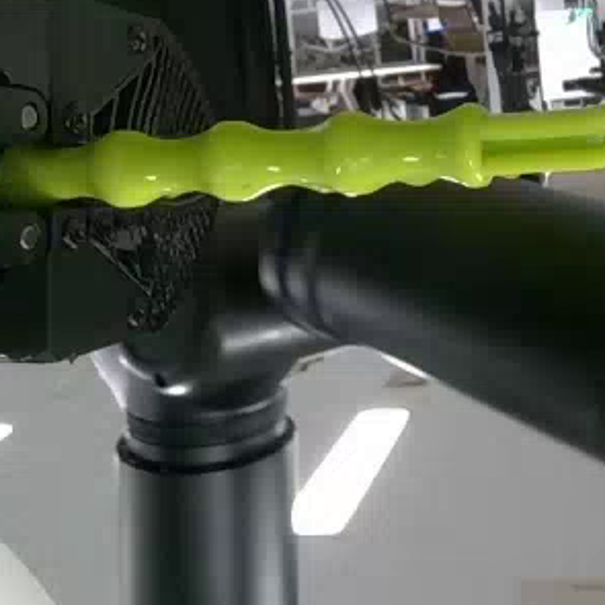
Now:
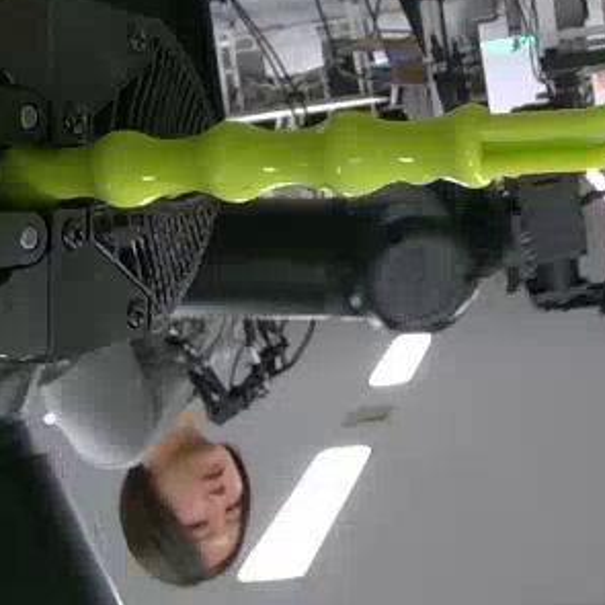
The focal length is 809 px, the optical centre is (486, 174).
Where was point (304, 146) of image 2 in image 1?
moved
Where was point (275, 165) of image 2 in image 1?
moved
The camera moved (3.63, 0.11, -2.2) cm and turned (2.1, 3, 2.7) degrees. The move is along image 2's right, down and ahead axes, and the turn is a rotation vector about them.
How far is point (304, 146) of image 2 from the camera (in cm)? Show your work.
Same point in image 1: it moved, so can't triangulate
Depth ≈ 15.2 cm
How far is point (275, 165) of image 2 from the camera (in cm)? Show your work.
Same point in image 1: it moved, so can't triangulate
Depth ≈ 15.2 cm
